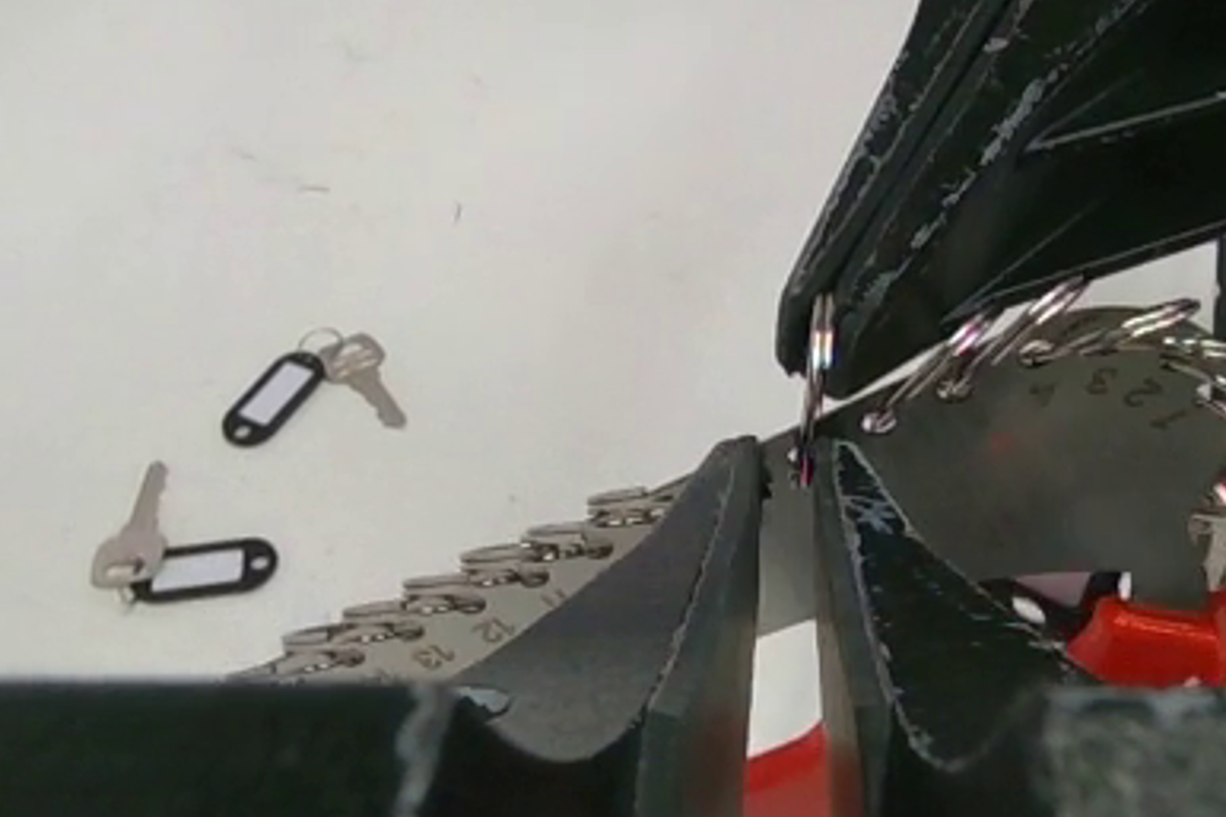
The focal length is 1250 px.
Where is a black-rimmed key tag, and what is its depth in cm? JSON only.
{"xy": [227, 567], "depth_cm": 43.6}
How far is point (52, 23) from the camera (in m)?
0.64
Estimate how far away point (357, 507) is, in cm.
45.9
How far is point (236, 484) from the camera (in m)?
0.46
